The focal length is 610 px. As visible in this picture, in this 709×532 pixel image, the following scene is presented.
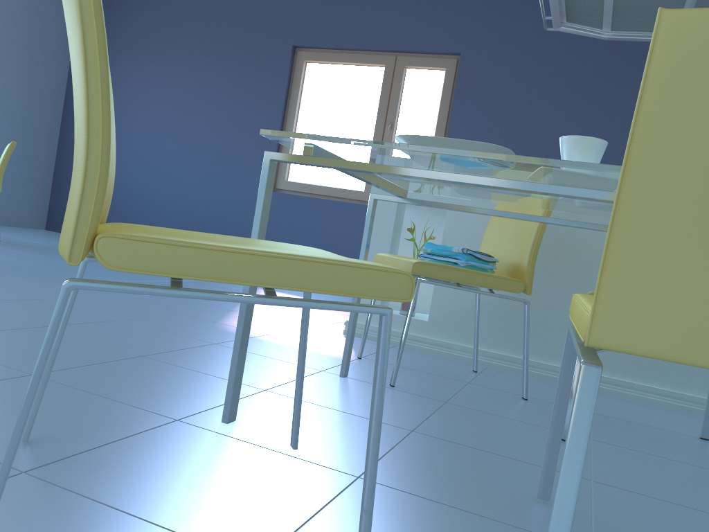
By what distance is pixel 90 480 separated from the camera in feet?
2.93

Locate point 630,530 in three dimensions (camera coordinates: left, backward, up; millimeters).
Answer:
(-469, -1043, -449)

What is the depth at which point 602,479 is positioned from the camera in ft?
4.23

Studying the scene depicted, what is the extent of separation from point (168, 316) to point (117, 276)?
1162 millimetres

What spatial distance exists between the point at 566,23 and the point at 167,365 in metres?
2.44

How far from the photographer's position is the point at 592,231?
7.64ft

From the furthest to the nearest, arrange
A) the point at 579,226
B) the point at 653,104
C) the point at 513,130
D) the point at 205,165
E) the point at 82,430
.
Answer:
1. the point at 205,165
2. the point at 513,130
3. the point at 579,226
4. the point at 82,430
5. the point at 653,104

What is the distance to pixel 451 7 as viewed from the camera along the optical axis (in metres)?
4.78

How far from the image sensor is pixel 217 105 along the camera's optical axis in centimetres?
553

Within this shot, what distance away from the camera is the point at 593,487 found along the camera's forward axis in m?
1.23

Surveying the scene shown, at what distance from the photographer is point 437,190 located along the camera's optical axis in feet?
5.48

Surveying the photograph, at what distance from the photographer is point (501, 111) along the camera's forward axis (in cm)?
463

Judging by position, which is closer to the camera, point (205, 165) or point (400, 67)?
point (400, 67)

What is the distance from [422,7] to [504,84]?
932mm

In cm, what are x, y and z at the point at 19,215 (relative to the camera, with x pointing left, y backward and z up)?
(323, -593, 48)

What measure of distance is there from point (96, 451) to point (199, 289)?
1.49ft

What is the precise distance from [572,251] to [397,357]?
0.95 m

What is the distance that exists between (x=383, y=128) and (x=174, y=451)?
167 inches

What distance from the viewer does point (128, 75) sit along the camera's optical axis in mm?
5896

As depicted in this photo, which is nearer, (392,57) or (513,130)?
(513,130)

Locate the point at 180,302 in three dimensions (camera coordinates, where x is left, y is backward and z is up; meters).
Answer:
(0.79, -2.80, -0.17)

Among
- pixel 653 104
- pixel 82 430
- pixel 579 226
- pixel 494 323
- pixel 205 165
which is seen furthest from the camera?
pixel 205 165

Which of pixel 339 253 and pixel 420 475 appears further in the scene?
pixel 339 253
